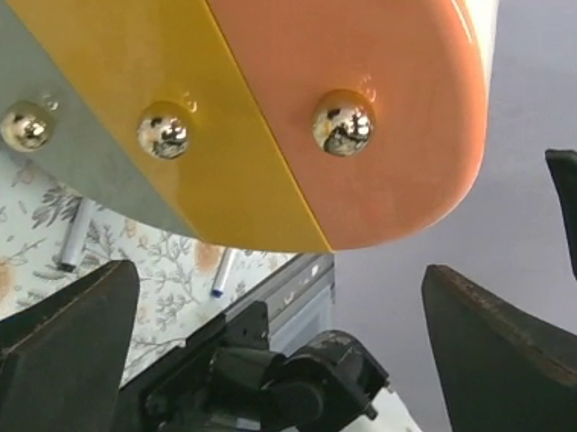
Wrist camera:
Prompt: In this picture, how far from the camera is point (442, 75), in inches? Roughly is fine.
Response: approx. 8 in

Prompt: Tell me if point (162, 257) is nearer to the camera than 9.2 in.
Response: no

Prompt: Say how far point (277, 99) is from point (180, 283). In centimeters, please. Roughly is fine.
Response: approx. 30 cm

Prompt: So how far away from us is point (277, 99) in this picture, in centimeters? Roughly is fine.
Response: approx. 22 cm

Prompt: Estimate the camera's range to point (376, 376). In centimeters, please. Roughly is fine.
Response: approx. 50 cm

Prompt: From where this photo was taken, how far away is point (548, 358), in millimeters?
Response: approx. 88 mm

